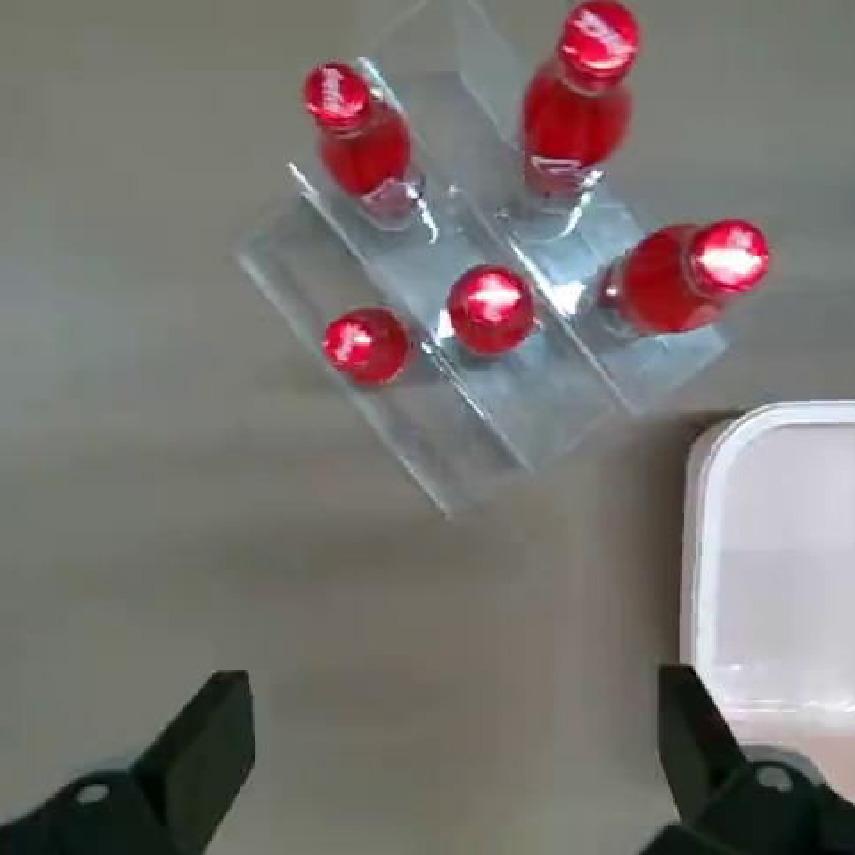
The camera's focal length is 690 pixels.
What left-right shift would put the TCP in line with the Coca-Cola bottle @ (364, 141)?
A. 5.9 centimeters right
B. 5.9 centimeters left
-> B.
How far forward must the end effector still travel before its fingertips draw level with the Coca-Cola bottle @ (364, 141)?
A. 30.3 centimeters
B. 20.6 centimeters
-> B.
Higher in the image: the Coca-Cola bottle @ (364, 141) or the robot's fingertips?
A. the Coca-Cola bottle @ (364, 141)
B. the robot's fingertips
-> A.
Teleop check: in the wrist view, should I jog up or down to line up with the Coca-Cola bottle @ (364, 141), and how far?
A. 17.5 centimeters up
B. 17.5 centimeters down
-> A.
